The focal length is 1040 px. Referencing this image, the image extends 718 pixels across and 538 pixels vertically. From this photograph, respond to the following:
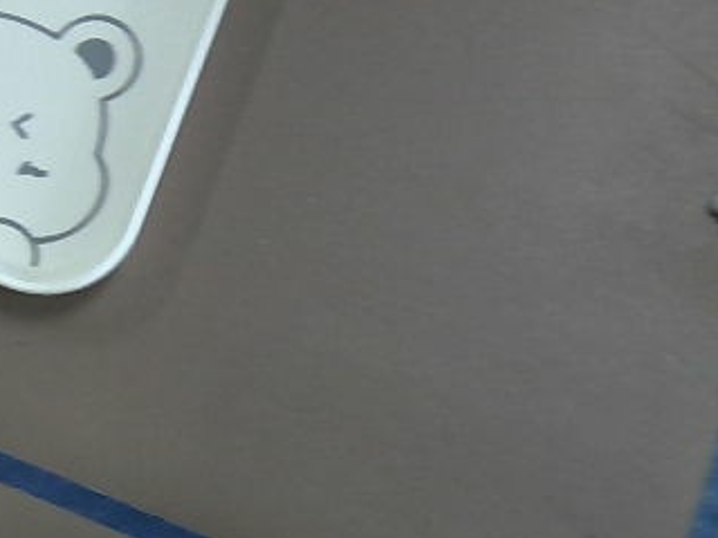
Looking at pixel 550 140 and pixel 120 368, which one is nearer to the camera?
pixel 120 368

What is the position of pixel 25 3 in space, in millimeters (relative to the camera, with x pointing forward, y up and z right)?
(389, 101, -126)

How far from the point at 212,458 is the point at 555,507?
114 mm

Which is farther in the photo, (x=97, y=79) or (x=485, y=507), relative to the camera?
(x=97, y=79)

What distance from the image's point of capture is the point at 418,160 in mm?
379

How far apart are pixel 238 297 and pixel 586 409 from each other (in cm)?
12.3

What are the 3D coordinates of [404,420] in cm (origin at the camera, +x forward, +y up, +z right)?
(35.3, -5.1, 1.5)

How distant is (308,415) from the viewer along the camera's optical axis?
35.1 cm

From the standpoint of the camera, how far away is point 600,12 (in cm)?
39.7

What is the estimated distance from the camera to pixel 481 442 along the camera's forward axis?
352mm

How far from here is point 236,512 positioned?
1.119 feet

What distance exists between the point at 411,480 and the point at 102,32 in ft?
0.65

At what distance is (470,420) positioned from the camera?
1.160 feet

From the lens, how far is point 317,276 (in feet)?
1.20

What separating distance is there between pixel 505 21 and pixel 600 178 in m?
0.07

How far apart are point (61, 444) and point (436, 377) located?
0.428ft

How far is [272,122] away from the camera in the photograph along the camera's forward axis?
380 mm

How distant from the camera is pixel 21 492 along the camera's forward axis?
0.34m

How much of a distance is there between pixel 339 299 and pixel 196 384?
2.29 inches

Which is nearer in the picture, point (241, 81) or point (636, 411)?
point (636, 411)

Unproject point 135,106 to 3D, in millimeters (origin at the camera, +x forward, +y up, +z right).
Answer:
(379, 60, -82)
